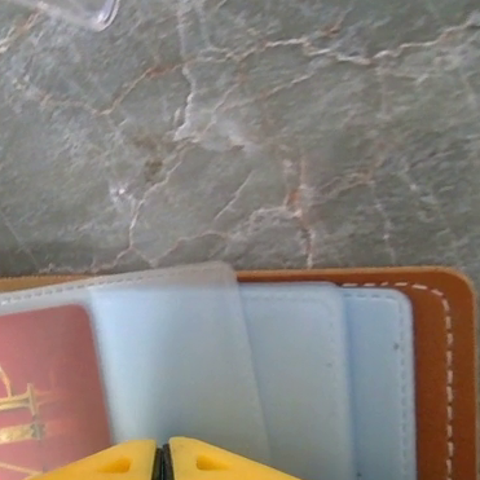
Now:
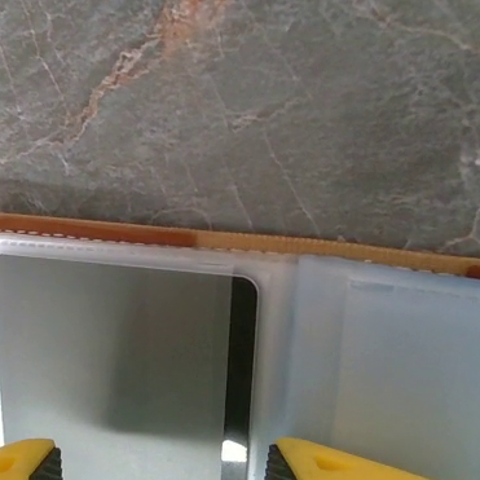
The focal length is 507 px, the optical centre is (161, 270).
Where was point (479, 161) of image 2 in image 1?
[121, 190]
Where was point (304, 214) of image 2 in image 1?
[24, 250]
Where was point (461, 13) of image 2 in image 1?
[86, 89]
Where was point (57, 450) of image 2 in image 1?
moved
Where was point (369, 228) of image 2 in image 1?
[67, 253]
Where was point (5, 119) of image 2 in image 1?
out of view
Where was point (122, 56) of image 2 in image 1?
out of view
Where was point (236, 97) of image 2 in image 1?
out of view
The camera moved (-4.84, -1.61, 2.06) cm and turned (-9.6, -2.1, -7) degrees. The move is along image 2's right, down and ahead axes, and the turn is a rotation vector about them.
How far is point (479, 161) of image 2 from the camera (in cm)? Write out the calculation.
In image 1: (121, 190)
Lens distortion: small
With the camera's turn undone = (121, 190) rotated by (9.6, 2.1, 7) degrees = (154, 97)
Disparity in x = 154 - 479 = -325 px
Pixels from centre = 154 - 161 = -7 px
Depth = (focal length × move right - pixels from centre × move ahead) / disparity = (507 × (-4.84) - (-7) × 2.06) / (-325) = (-2453.88 - (-14.42)) / (-325) = -2439.46 / (-325) = 7.5 cm
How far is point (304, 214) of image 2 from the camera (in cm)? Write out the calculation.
In image 1: (24, 250)
Lens distortion: small
With the camera's turn undone = (24, 250) rotated by (9.6, 2.1, 7) degrees = (50, 148)
Disparity in x = 50 - 304 = -254 px
Pixels from centre = 50 - 161 = -111 px
Depth = (focal length × move right - pixels from centre × move ahead) / disparity = (507 × (-4.84) - (-111) × 2.06) / (-254) = (-2453.88 - (-228.66)) / (-254) = -2225.22 / (-254) = 8.8 cm
